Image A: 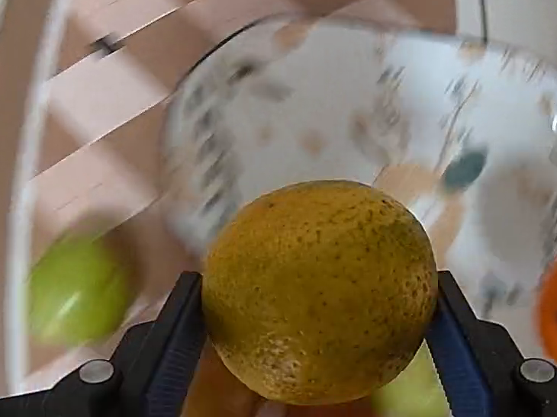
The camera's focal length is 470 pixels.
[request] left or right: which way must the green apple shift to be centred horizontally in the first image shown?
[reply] right
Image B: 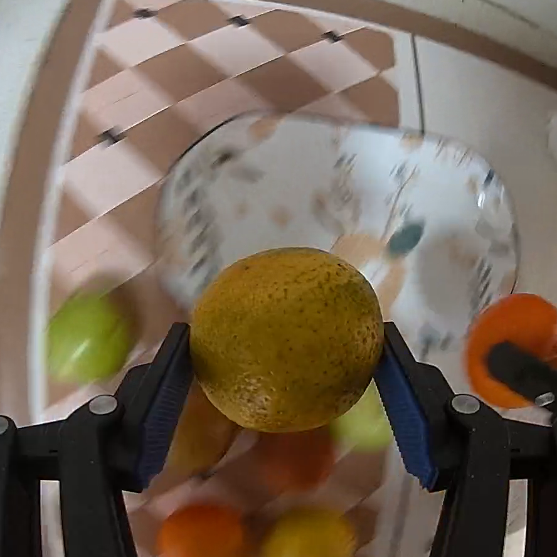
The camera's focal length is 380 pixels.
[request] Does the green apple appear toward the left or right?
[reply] left
